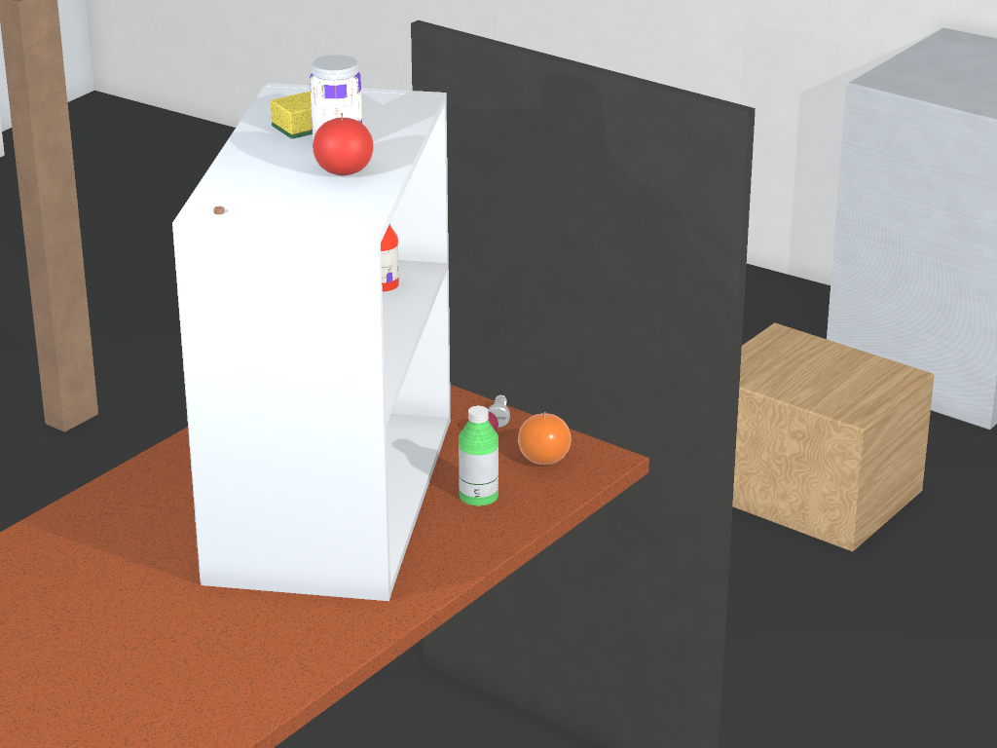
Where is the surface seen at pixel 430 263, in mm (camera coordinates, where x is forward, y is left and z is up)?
(3498, 106, 173)

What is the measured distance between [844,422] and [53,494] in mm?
1767

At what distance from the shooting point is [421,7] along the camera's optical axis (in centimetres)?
634.0

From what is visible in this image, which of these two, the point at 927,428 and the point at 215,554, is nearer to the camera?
the point at 215,554

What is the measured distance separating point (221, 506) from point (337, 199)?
18.73 inches

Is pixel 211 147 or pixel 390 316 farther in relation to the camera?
pixel 211 147

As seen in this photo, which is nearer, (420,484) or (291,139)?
(291,139)

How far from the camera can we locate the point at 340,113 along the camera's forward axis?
10.325 feet

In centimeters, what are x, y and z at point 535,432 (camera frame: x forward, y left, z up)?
(348.4, -5.8, -9.2)

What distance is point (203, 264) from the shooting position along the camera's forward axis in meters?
2.98

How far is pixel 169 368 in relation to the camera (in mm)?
5548

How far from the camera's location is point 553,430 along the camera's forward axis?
3.49 meters

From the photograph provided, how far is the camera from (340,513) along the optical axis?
313.5cm

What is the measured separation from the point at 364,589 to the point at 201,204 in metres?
0.60

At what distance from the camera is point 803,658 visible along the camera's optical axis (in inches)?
175.93

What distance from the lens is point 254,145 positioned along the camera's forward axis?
319.8 centimetres

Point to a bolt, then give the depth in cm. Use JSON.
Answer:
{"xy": [500, 410], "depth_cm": 361.3}

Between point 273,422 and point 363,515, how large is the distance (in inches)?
7.34
